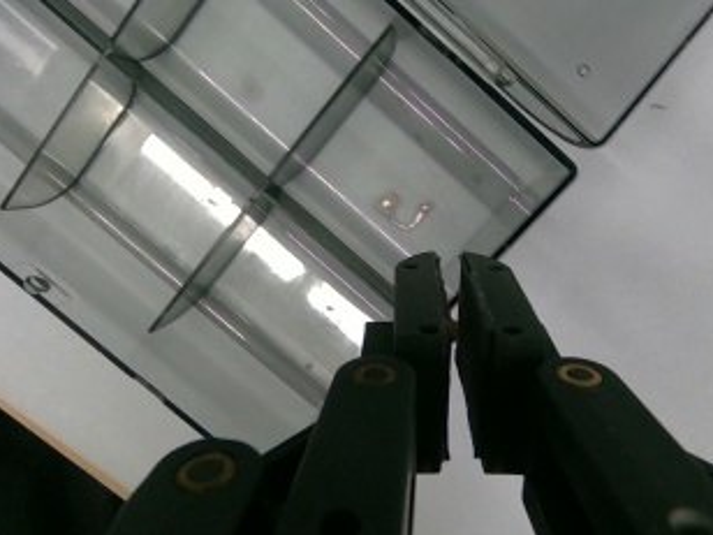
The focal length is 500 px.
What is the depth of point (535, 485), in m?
0.074
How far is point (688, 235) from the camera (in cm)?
16.6
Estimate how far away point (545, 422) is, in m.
0.069
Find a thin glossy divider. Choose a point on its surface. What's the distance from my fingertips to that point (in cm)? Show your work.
Where the fingertips would meet: at (445, 316), depth ≈ 11.2 cm
Thin glossy divider: at (362, 79), depth ≈ 15.7 cm
Ahead = object depth − fingertip depth = 15.7 − 11.2 = 4.5 cm
Right of the fingertips ≈ -2.2 cm
Down from the fingertips ≈ -7.1 cm
Distance = √(ahead² + right² + down²) = √(4.5² + (-2.2)² + (-7.1)²) = 8.7 cm
